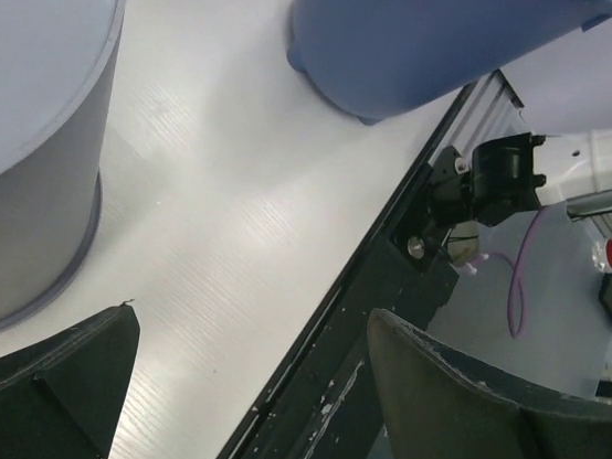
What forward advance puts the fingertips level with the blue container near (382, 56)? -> Looks like 0.351 m.
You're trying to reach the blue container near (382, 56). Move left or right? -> Right for the blue container near (382, 56).
